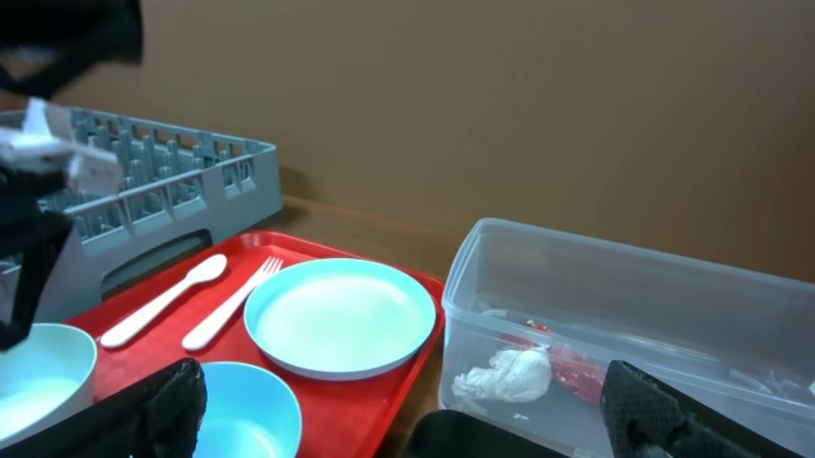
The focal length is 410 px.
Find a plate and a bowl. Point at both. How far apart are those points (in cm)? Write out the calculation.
Plate: at (340, 313), depth: about 42.1 cm
Bowl: at (252, 419), depth: about 28.6 cm
Gap across the image: about 6.2 cm
Depth gap = 42.1 - 28.6 = 13.5 cm
Total distance = sqrt(gap across the image^2 + depth gap^2) = sqrt(6.2^2 + 13.5^2) = 14.9 cm
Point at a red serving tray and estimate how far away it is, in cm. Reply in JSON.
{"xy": [349, 409], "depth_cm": 31.7}
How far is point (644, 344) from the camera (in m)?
0.41
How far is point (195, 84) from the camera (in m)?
0.72
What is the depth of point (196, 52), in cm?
69.3
